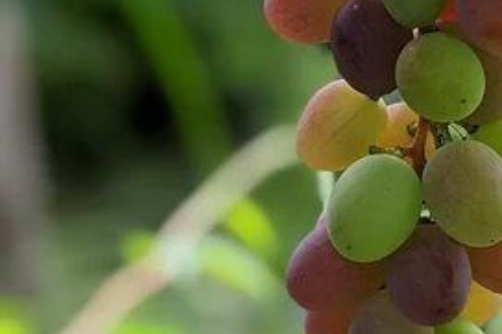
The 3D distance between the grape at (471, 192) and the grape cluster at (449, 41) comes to 2.7 centimeters.
